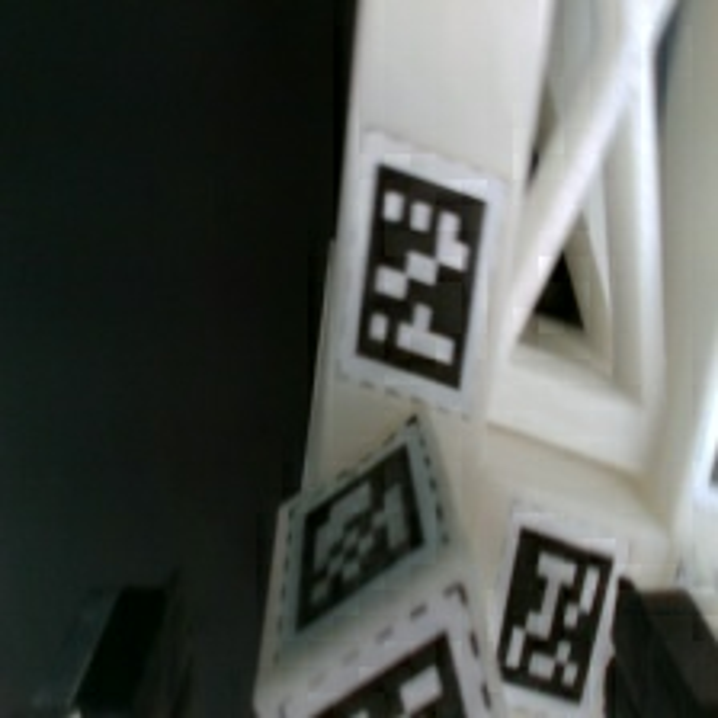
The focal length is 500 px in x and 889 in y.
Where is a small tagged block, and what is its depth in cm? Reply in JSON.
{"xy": [376, 601], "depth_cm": 6.8}
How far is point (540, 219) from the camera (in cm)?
9.4
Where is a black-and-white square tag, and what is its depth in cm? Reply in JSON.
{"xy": [421, 225], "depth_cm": 8.7}
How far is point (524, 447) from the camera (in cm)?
10.2
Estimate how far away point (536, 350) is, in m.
0.10
